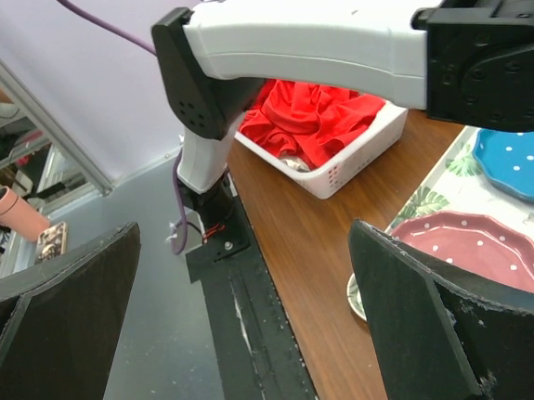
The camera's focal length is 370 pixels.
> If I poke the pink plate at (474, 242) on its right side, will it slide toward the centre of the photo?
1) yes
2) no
1)
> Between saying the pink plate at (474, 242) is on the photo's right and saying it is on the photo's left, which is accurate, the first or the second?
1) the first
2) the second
1)
